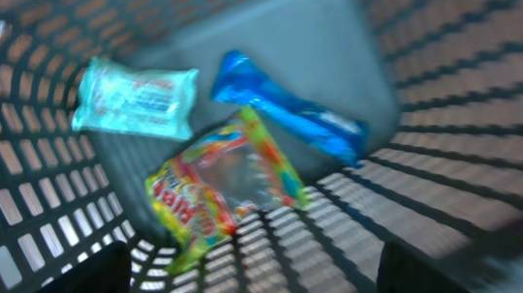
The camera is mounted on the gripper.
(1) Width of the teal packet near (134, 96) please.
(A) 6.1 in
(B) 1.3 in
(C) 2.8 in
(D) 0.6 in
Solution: (C)
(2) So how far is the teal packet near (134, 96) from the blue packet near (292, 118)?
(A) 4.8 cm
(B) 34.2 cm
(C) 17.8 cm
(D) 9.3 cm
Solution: (C)
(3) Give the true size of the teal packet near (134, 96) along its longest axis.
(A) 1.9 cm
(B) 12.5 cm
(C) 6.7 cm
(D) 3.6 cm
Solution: (B)
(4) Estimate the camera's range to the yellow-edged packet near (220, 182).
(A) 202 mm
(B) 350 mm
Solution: (B)
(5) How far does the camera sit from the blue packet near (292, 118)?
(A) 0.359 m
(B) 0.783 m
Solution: (A)
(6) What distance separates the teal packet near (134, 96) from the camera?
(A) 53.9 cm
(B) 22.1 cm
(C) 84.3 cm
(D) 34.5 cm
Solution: (D)
